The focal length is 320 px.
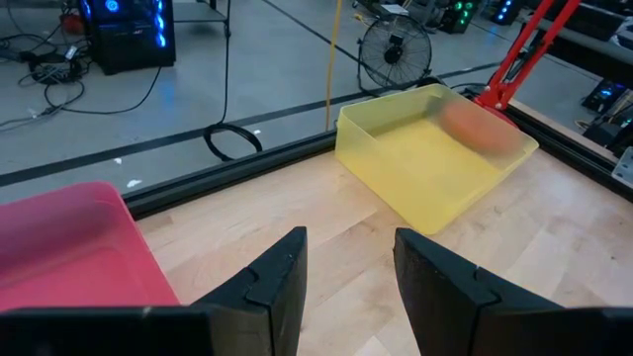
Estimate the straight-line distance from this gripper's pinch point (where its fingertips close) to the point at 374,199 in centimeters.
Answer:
28.9

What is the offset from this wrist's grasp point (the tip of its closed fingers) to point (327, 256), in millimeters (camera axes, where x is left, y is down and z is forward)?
(1, 55, 206)

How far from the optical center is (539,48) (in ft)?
1.557

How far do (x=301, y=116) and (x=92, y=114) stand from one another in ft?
3.735

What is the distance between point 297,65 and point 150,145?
1.451 m

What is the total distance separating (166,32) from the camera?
81.31 inches

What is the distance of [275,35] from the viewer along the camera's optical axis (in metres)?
3.012

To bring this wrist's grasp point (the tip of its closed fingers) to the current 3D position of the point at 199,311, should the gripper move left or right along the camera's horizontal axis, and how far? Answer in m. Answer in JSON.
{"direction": "left", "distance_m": 0.023}

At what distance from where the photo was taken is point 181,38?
2519mm

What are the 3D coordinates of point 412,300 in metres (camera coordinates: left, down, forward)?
(-0.026, 0.033, 0.088)

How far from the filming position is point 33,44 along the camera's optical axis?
6.502 ft

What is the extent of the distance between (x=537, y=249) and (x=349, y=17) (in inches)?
164.89

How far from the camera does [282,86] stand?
230.2 cm

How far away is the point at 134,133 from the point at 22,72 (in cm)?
81.7

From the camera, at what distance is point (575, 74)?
419.5cm

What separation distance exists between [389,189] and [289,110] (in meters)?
1.786

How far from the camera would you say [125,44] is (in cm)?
192.7

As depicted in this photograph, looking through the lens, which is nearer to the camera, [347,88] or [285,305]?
[285,305]

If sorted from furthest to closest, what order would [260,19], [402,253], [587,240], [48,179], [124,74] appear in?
[260,19] > [124,74] > [48,179] > [587,240] > [402,253]

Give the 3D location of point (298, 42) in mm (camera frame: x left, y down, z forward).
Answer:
(197, -1315, 3016)

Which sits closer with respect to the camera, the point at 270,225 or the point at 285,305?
the point at 285,305

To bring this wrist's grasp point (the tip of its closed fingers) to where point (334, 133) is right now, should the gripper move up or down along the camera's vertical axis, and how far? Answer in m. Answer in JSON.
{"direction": "up", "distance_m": 0.085}

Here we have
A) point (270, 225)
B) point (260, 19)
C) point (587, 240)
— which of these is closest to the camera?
point (270, 225)

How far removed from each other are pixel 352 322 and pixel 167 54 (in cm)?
235.7

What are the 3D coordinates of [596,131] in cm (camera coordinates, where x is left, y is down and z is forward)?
(-226.0, -41.0, 257.8)

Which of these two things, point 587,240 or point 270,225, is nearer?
point 270,225

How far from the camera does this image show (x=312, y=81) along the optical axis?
8.059ft
